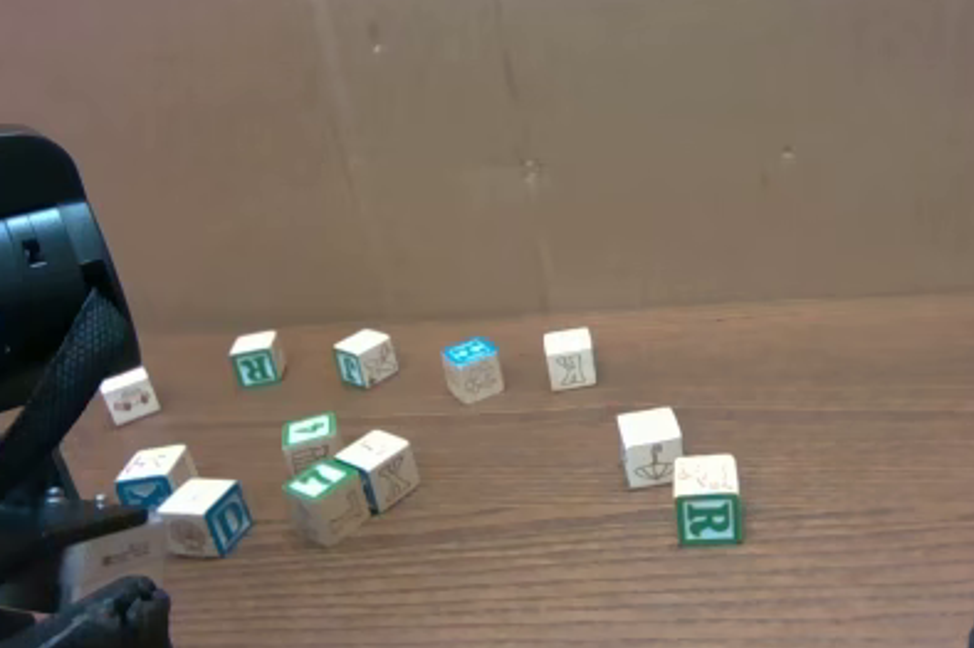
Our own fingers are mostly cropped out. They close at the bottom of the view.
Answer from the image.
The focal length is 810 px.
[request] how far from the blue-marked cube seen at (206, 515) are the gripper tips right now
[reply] Estimated at 37.8 cm.
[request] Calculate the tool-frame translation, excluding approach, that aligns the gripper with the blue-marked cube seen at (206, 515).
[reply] Aligning the claw with the blue-marked cube seen at (206, 515) in the gripper's frame takes 20.0 cm to the left and 18.8 cm down.
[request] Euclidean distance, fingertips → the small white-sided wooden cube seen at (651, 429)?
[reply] 33.4 cm away.
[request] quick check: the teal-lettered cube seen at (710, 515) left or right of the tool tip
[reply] Should be right.
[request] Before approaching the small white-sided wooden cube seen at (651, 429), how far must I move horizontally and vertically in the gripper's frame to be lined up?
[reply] The gripper should go 3.0 cm to the right and 15.5 cm down.
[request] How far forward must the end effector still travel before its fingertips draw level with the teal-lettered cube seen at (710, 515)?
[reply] 23.6 cm or so.
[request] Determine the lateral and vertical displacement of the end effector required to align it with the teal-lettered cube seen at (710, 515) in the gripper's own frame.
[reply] In the end effector's frame, pointing the fingers straight at the teal-lettered cube seen at (710, 515) calls for a shift of 5.5 cm to the right and 16.6 cm down.
